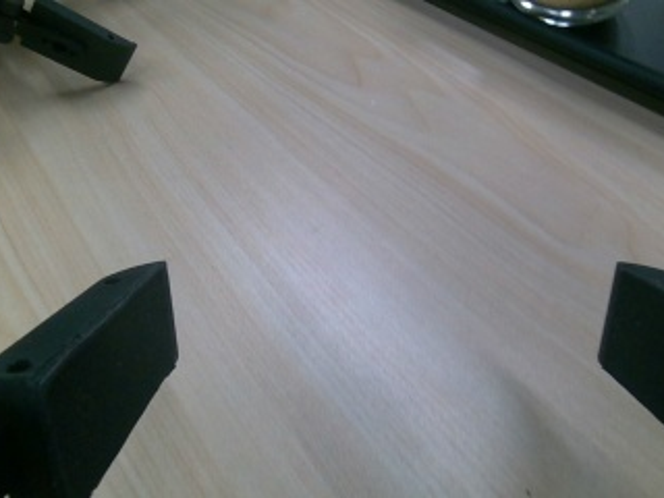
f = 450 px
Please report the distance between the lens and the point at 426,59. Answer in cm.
Roughly 19.4 centimeters.
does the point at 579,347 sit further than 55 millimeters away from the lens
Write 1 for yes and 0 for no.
1
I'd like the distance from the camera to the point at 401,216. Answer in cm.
Roughly 14.7 centimeters.
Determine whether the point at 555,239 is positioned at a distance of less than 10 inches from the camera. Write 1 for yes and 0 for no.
1
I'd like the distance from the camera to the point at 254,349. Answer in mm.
Roughly 124 millimeters.
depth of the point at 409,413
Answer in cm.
Roughly 11.2 centimeters.
